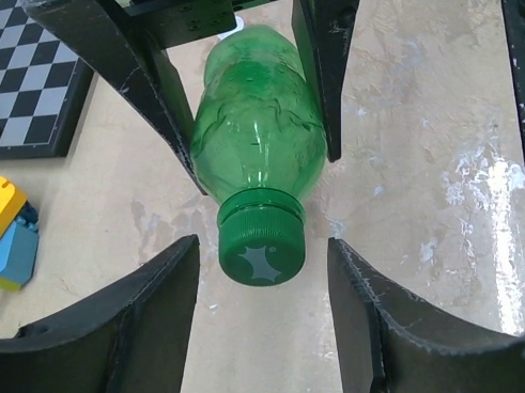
Question: If the robot must leave behind whichever item appears nearer the top of the photo, which of the green cap @ (262,256) or the green bottle @ (258,126) does it take?
Answer: the green cap

Question: Counting pixel rows from the top of the image, which of the green bottle @ (258,126) or the green cap @ (262,256) has the lower row index?
Answer: the green bottle

